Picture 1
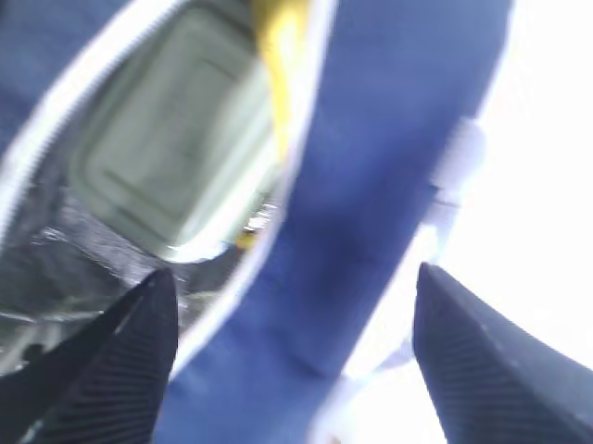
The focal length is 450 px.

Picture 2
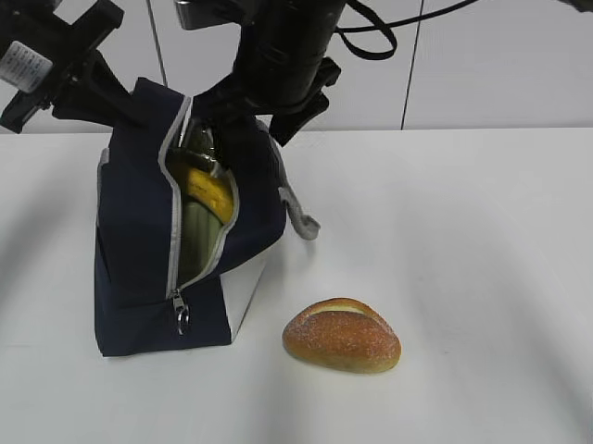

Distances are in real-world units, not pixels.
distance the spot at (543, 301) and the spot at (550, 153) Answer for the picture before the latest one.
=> Approximately 9.4 centimetres.
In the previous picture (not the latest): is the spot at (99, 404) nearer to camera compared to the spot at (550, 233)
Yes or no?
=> Yes.
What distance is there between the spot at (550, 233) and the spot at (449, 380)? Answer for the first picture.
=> Approximately 23.2 centimetres.
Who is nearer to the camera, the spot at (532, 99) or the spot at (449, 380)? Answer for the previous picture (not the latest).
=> The spot at (449, 380).
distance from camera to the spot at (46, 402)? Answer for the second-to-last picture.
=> Approximately 6.5 centimetres.
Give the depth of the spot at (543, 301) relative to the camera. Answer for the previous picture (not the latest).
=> Approximately 29.2 centimetres.
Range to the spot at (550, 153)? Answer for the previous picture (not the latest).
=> Approximately 29.1 centimetres.
